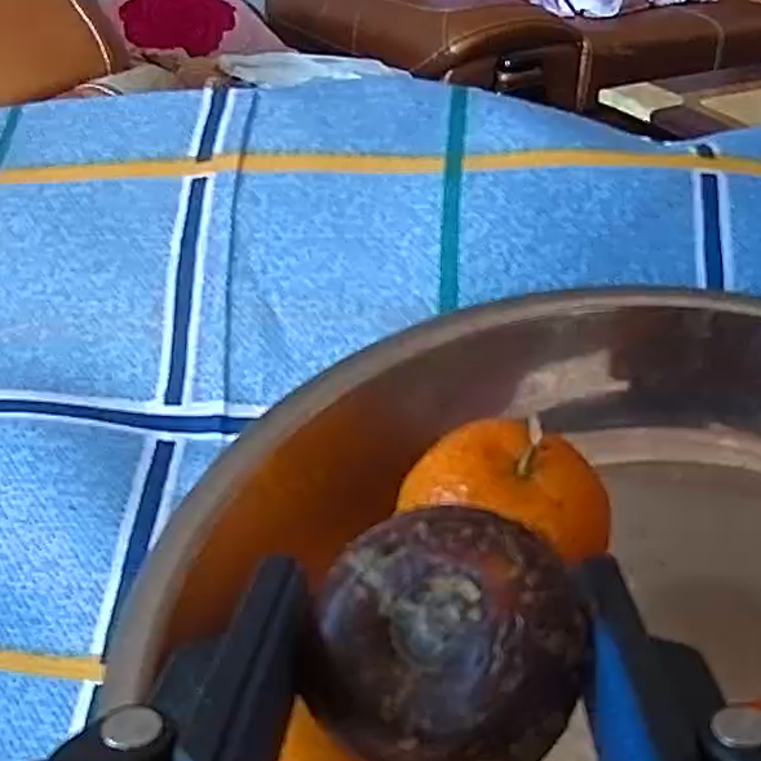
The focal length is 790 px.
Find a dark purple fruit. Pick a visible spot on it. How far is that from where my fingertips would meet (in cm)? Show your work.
Where the fingertips would meet: at (436, 585), depth ≈ 13.1 cm
Dark purple fruit: at (448, 636), depth ≈ 9.9 cm
Ahead = object depth − fingertip depth = 9.9 − 13.1 = -3.2 cm
Right of the fingertips ≈ 0.2 cm
Down from the fingertips ≈ -0.2 cm
Distance = √(ahead² + right² + down²) = √((-3.2)² + 0.2² + (-0.2)²) = 3.2 cm
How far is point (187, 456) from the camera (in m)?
0.210
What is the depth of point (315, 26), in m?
2.116
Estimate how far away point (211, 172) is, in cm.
23.3
